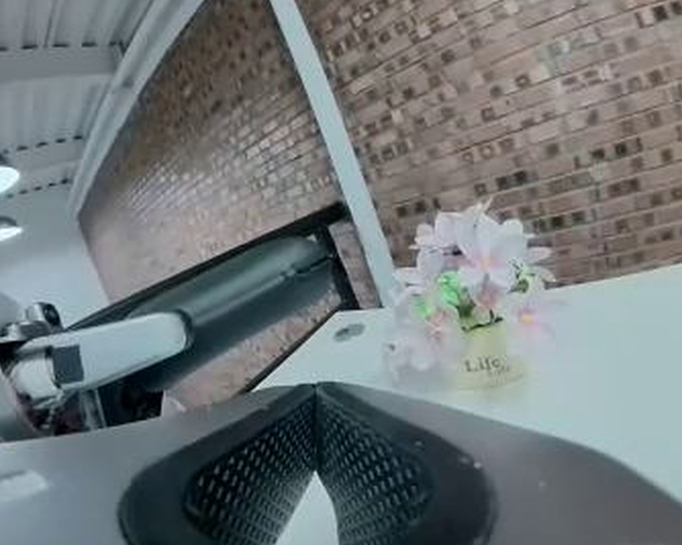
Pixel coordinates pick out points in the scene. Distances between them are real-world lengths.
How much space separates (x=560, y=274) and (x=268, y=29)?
62.56 inches

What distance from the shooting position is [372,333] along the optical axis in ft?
1.85

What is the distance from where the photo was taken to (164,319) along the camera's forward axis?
16.5 centimetres

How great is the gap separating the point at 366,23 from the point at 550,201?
36.27 inches

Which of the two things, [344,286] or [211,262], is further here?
[344,286]

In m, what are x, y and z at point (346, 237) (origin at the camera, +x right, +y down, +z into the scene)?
(0.024, -0.157, 1.390)

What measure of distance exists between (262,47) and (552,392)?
5.241 ft

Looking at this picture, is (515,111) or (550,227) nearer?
(515,111)

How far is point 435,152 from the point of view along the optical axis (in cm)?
104.5

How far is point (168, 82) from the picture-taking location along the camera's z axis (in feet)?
5.28

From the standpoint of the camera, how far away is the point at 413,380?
0.40m

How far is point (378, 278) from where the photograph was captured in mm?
1231

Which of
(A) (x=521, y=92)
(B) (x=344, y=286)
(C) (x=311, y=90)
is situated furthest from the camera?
(B) (x=344, y=286)

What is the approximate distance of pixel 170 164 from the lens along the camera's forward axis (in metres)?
1.93

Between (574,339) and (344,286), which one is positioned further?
(344,286)

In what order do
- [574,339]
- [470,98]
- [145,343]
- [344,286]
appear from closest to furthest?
1. [145,343]
2. [574,339]
3. [470,98]
4. [344,286]

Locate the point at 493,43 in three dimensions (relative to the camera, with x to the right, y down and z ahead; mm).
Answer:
(508, -715, 783)

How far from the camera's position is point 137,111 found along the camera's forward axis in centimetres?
192.7

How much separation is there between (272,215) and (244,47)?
887mm

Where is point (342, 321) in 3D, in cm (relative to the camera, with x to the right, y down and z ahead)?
(0.3, 10.5, 65.9)

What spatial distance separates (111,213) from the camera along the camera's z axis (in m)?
2.96

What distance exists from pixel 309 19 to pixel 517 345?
4.557 ft

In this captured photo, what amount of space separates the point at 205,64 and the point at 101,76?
1.20 metres
